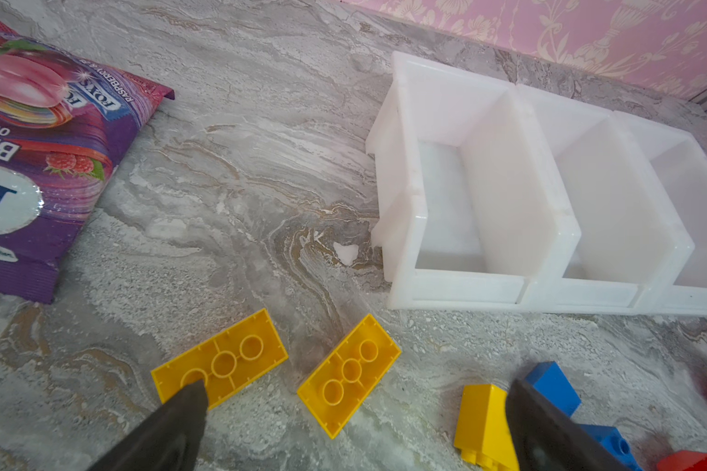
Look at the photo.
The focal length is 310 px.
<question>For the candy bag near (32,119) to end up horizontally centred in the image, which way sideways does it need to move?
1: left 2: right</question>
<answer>2: right</answer>
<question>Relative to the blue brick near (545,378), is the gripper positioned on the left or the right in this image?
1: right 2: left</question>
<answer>2: left</answer>
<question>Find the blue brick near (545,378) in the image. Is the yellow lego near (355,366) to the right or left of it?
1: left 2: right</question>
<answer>1: left</answer>
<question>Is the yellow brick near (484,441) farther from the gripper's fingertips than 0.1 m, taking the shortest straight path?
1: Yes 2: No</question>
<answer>1: Yes</answer>
